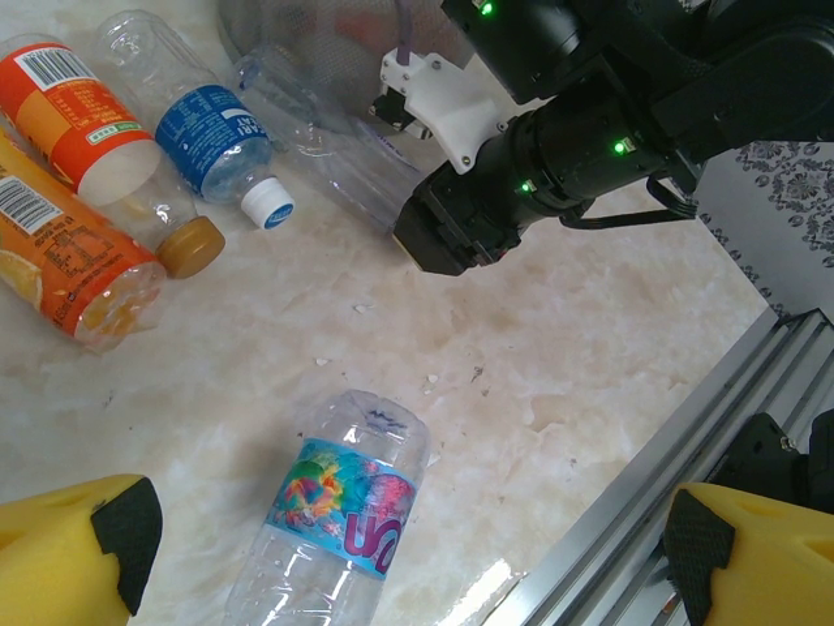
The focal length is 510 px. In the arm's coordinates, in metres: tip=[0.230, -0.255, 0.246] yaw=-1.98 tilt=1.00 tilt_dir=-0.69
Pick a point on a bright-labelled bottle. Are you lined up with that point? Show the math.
Bright-labelled bottle: pixel (322, 551)
Going straight down, the gripper lands at: (258, 553)
Error right in the picture: about 0.027 m
Error up in the picture: about 0.002 m
Picture right, in the arm's axes = (cos(yaw), sin(yaw)) = (cos(-1.98), sin(-1.98)) = (-0.398, -0.917)
Picture up, in the arm's axes = (-sin(yaw), cos(yaw)) = (0.917, -0.398)
Move = error right * picture right + error up * picture up = 0.027 * (-0.398, -0.917) + 0.002 * (0.917, -0.398) = (-0.009, -0.026) m
New position = tip + move = (0.230, -0.255) + (-0.009, -0.026) = (0.221, -0.281) m
Length of the move = sqrt((-0.009)^2 + (-0.026)^2) = 0.028 m
Lined up (within 0.02 m)? 0.028 >= 0.02, so no
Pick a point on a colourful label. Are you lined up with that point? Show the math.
Colourful label: pixel (340, 498)
Going straight down, the gripper lands at: (258, 553)
Error right in the picture: about 0.033 m
Error up in the picture: about 0.025 m
Picture right, in the arm's axes = (cos(yaw), sin(yaw)) = (cos(-1.98), sin(-1.98)) = (-0.398, -0.917)
Picture up, in the arm's axes = (-sin(yaw), cos(yaw)) = (0.917, -0.398)
Move = error right * picture right + error up * picture up = 0.033 * (-0.398, -0.917) + 0.025 * (0.917, -0.398) = (0.010, -0.040) m
New position = tip + move = (0.230, -0.255) + (0.010, -0.040) = (0.240, -0.295) m
Length of the move = sqrt(0.010^2 + (-0.040)^2) = 0.041 m
Lined up (within 0.02 m)? 0.041 >= 0.02, so no
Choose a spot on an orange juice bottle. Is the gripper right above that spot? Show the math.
Orange juice bottle: pixel (82, 273)
Going straight down, the gripper lands at: (258, 553)
Error right in the picture: about -0.105 m
Error up in the picture: about 0.122 m
Picture right, in the arm's axes = (cos(yaw), sin(yaw)) = (cos(-1.98), sin(-1.98)) = (-0.398, -0.917)
Picture up, in the arm's axes = (-sin(yaw), cos(yaw)) = (0.917, -0.398)
Move = error right * picture right + error up * picture up = -0.105 * (-0.398, -0.917) + 0.122 * (0.917, -0.398) = (0.154, 0.048) m
New position = tip + move = (0.230, -0.255) + (0.154, 0.048) = (0.384, -0.207) m
Length of the move = sqrt(0.154^2 + 0.048^2) = 0.161 m
Lined up (within 0.02 m)? 0.161 >= 0.02, so no
